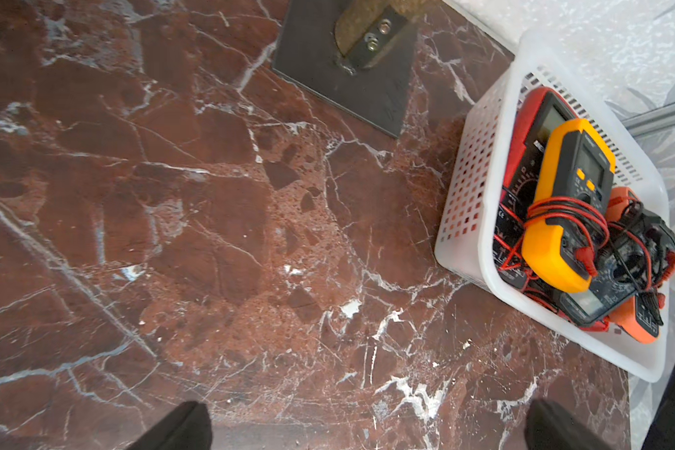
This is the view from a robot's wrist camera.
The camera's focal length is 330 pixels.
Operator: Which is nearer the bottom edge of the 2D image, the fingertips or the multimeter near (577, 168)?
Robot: the fingertips
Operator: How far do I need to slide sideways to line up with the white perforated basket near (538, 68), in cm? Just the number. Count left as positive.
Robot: -18.8
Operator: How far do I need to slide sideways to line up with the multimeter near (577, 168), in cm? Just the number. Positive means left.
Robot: -18.3
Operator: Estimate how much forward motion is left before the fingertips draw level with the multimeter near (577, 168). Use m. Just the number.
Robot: 0.216
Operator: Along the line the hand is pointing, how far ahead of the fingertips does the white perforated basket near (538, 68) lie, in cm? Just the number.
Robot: 33.6
